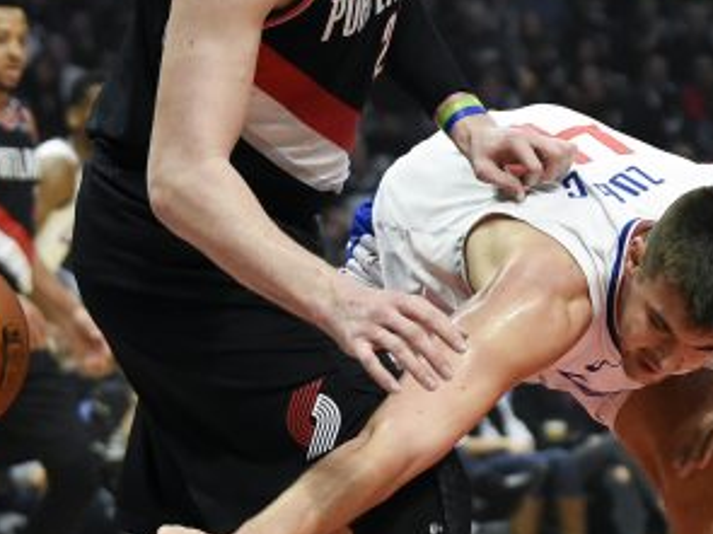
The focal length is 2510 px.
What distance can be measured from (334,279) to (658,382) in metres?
0.98

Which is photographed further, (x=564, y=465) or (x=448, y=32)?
(x=448, y=32)

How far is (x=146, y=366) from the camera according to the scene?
165 inches

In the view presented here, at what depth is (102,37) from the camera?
55.1 feet

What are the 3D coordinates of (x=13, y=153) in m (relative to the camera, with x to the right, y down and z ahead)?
(-1.10, -0.36, 8.09)

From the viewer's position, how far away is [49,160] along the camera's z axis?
29.5 feet

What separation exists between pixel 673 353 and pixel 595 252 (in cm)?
21

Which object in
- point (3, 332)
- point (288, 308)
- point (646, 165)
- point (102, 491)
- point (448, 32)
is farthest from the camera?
point (448, 32)

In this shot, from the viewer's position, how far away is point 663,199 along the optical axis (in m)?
4.26

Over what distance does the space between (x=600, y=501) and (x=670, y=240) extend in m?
8.09

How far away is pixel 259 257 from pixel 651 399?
1.05m

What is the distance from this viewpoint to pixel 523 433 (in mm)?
11577

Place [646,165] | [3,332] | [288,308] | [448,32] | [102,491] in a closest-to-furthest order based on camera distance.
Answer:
[288,308] < [646,165] < [3,332] < [102,491] < [448,32]

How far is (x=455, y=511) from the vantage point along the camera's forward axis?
3.89 metres

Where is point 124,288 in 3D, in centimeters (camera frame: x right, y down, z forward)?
(-39, 4, 423)

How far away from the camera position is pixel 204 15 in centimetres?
379

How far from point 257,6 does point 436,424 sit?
69cm

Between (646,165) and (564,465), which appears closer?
(646,165)

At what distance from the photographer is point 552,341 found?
391 centimetres

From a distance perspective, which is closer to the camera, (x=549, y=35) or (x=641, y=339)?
(x=641, y=339)

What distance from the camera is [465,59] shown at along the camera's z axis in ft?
57.2

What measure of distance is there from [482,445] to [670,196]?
23.8ft

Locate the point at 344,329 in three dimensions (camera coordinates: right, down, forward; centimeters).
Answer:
(-2, 9, 357)
